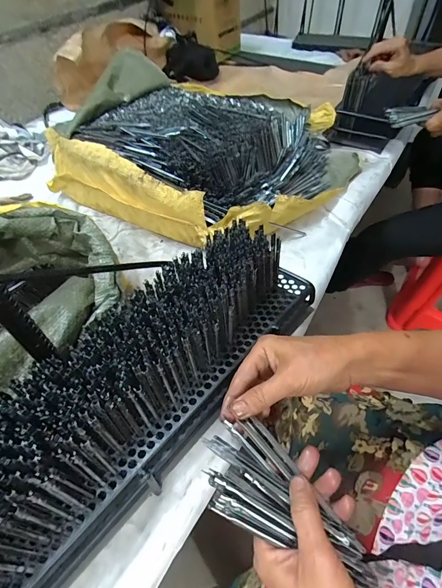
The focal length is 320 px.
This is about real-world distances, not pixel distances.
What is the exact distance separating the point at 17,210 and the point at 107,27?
39.20 inches

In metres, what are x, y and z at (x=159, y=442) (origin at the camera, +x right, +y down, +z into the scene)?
(-0.062, 0.148, 0.319)

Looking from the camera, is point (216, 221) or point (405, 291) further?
point (405, 291)

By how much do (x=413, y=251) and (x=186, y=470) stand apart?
796mm

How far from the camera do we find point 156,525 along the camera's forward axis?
337 millimetres

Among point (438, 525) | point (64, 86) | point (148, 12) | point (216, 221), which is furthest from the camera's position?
point (148, 12)

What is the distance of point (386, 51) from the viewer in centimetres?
75.1

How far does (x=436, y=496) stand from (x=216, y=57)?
1.467m

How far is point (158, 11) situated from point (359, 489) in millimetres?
1665

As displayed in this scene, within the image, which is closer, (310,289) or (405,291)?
(310,289)

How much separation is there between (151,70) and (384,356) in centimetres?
92.2

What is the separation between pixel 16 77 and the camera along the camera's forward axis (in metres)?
1.015

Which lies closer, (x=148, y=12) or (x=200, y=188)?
(x=200, y=188)

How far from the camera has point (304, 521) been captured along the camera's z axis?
0.781 ft

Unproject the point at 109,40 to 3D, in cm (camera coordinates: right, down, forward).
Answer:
(-37.4, -85.4, 110.0)

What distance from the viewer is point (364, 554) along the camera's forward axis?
0.251m

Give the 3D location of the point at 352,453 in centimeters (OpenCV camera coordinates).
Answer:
(16.9, 20.6, 41.7)

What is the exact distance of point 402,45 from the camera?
2.514 ft

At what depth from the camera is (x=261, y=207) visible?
1.829 feet

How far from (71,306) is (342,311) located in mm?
1086

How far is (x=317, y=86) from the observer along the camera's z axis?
112.0 cm

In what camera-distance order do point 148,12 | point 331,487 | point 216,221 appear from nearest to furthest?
point 331,487 → point 216,221 → point 148,12

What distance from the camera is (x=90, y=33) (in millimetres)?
1008
